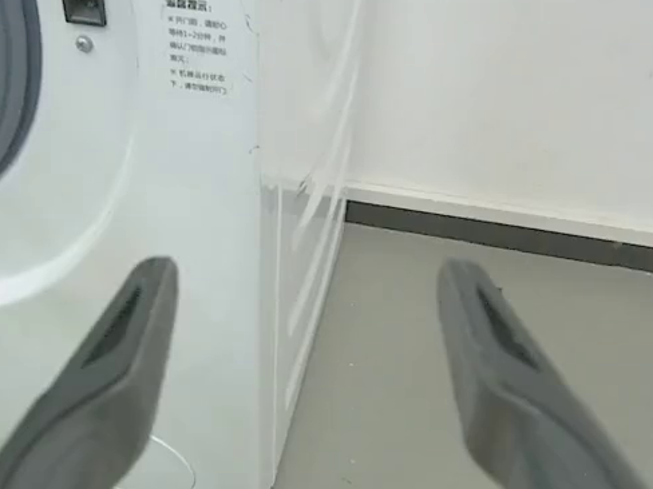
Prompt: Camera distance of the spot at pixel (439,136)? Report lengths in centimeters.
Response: 88 centimeters.

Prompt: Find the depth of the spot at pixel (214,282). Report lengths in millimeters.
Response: Estimated at 410 millimeters.

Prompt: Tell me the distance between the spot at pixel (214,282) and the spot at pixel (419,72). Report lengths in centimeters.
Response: Just about 53 centimeters.

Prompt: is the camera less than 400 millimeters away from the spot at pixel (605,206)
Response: No

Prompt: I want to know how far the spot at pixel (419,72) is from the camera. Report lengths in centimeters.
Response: The camera is 84 centimeters from the spot at pixel (419,72).

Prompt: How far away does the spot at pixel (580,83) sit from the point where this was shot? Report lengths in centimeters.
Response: Its depth is about 81 centimeters.

